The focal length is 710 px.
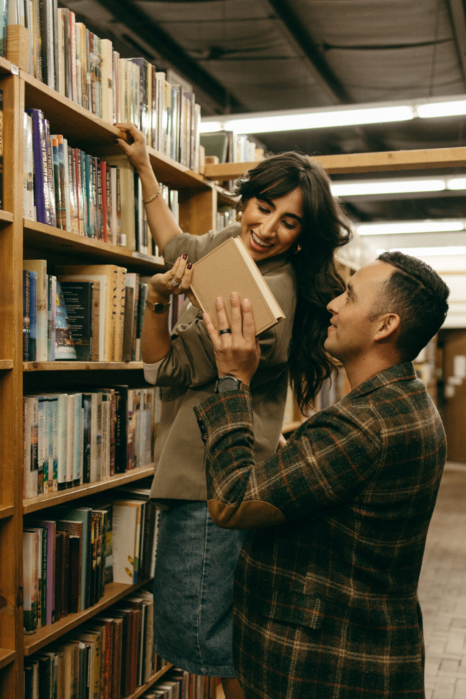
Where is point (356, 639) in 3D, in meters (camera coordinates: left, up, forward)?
(-0.20, -0.46, 1.11)

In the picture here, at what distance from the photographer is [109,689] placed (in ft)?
6.46

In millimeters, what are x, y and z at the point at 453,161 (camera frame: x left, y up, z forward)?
(-680, 580, 2217)

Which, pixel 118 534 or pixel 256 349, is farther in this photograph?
pixel 118 534

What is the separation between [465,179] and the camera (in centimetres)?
594

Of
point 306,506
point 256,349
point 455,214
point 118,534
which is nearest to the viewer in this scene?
point 306,506

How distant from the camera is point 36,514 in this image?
6.18 ft

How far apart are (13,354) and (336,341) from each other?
0.70 metres

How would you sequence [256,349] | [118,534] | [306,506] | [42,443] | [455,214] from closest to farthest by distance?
1. [306,506]
2. [256,349]
3. [42,443]
4. [118,534]
5. [455,214]

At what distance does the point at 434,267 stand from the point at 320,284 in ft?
35.5

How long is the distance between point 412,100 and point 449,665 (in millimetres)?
3199

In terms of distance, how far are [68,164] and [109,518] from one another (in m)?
0.99

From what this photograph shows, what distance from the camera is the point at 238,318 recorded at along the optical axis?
1.29m

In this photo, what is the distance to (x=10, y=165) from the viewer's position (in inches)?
59.5

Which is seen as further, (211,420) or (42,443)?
(42,443)

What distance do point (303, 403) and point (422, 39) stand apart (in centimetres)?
407

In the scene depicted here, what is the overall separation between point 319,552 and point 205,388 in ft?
1.96

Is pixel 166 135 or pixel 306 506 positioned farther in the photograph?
pixel 166 135

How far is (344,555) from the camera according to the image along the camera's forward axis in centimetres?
112

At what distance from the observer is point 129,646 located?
207cm

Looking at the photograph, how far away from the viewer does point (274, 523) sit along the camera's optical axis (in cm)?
112

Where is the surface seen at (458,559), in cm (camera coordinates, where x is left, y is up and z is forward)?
(-184, -171, 568)

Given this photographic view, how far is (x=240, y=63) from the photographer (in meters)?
5.77
